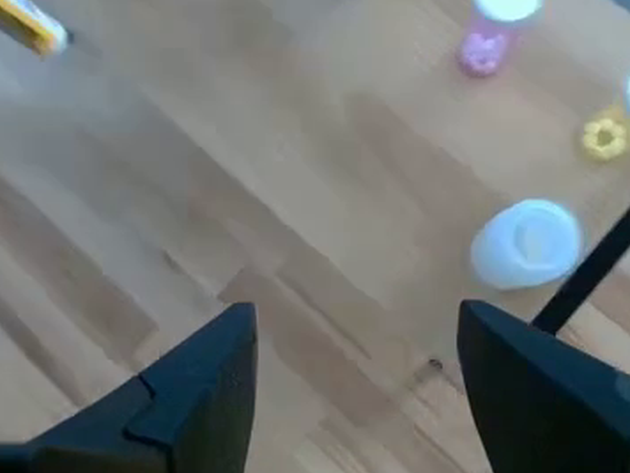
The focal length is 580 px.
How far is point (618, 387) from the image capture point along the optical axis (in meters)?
0.070

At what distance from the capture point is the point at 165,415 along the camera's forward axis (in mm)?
64

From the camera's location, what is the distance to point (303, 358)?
1.396ft

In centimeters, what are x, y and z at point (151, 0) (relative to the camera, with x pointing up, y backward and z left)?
(13.1, -31.6, 9.1)

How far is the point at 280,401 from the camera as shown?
42.2cm

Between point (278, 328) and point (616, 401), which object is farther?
point (278, 328)

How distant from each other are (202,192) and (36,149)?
14.7cm

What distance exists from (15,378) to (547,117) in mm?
416

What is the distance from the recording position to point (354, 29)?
0.303 m

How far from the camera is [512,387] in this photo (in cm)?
8.4

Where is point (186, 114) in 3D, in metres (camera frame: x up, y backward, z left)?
(0.065, -0.302, 0.068)

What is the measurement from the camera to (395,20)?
0.302 meters

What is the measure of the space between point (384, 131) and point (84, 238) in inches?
10.90

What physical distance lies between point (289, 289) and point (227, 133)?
0.167m

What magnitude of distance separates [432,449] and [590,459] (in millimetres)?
369

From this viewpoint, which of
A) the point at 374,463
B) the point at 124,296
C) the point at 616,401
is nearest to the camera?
the point at 616,401

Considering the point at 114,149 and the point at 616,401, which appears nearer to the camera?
the point at 616,401

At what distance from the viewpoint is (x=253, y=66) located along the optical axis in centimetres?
30.5

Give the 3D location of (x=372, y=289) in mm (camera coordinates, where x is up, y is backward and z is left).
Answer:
(-26, -280, -28)

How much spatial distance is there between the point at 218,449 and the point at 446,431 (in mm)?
366

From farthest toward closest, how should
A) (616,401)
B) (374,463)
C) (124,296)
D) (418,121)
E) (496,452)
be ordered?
(124,296) > (374,463) > (418,121) > (496,452) > (616,401)

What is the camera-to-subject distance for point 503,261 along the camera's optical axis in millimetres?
228

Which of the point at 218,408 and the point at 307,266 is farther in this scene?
the point at 307,266
